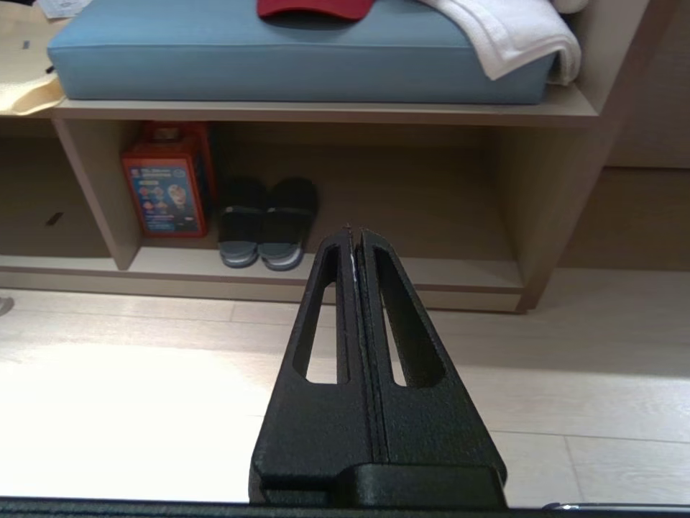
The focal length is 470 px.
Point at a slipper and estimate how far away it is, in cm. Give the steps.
Location: (291, 213)
Opposite edges: (264, 218), (310, 229)
Apparent span = √((310 - 264)² + (229 - 218)²) = 47 px
Actual span ≈ 10.1 cm
Depth = focal length × actual span / apparent span = 470 × 10.1 / 47 = 101.0 cm
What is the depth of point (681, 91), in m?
1.116
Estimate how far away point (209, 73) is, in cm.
67.0
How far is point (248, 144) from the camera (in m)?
1.261
